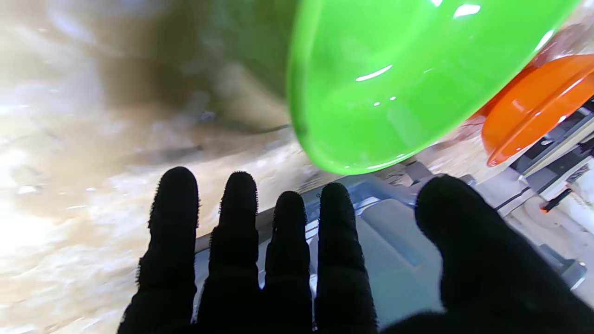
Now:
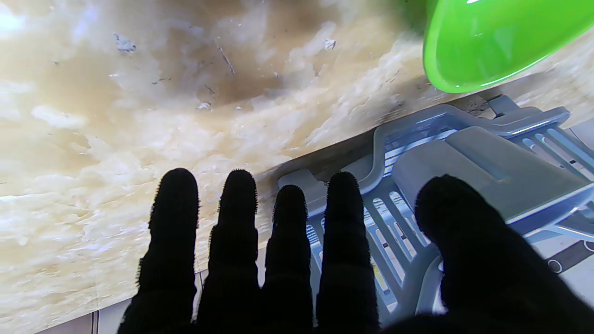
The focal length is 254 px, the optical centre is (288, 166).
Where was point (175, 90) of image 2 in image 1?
out of view
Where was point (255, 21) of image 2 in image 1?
[83, 88]
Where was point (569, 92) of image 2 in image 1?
[474, 156]
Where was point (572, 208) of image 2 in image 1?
hidden
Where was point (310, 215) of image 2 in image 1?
hidden
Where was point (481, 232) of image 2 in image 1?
on the gripper
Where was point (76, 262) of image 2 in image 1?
out of view
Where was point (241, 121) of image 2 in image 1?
[100, 204]
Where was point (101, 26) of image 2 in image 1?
out of view
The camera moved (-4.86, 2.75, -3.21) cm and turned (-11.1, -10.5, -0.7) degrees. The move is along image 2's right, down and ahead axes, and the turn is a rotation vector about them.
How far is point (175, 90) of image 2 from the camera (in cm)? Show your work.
Match in image 1: out of view, so can't triangulate
Estimated depth ≈ 16.7 cm
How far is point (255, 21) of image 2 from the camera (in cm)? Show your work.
Match in image 1: (83, 88)
Lens distortion: small
Without the rotation = (83, 88) rotated by (11.1, 10.5, 0.7) degrees = (140, 41)
Parallax in x = 140 - 255 = -115 px
Pixels from centre = 140 - 288 = -148 px
Depth = (focal length · move right - pixels from centre · move ahead) / parallax = (254 · (-4.86) - (-148) · (-3.21)) / (-115) = (-1234.44 - 475.08) / (-115) = -1709.52 / (-115) = 14.9 cm
